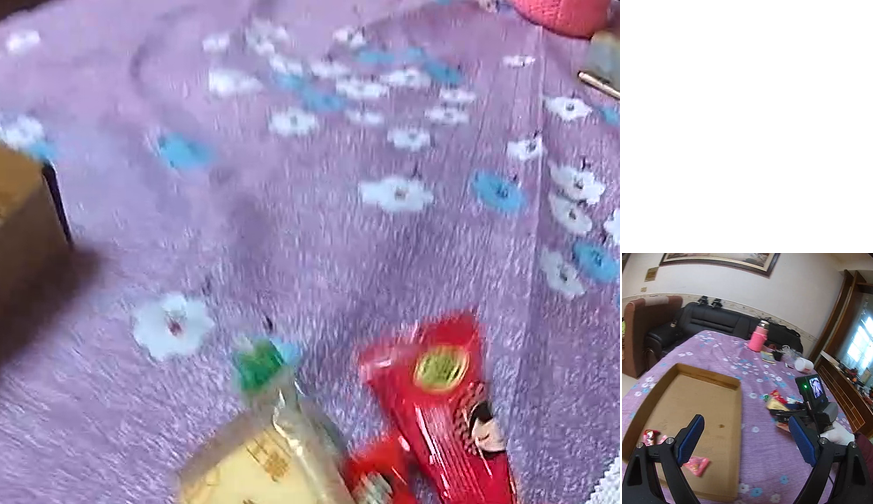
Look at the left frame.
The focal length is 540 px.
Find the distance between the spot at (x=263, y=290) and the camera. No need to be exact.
172mm.

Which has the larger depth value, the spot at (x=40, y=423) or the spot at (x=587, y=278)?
The spot at (x=587, y=278).

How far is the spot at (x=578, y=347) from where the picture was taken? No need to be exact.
159mm.

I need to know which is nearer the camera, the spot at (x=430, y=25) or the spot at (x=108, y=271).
The spot at (x=108, y=271).

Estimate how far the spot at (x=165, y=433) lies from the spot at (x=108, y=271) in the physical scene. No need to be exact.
67mm.

